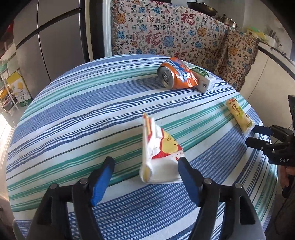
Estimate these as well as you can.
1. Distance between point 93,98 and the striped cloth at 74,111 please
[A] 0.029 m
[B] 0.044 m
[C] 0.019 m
[B] 0.044 m
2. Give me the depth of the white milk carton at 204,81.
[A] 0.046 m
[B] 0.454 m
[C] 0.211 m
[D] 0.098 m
[C] 0.211 m
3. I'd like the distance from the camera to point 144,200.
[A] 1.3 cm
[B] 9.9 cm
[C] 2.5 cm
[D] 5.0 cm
[B] 9.9 cm
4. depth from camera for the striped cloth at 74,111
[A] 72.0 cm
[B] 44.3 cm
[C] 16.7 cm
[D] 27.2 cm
[C] 16.7 cm
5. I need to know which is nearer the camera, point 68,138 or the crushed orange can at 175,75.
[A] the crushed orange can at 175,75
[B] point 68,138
[B] point 68,138
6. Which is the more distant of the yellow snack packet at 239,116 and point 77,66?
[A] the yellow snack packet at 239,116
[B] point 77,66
[B] point 77,66
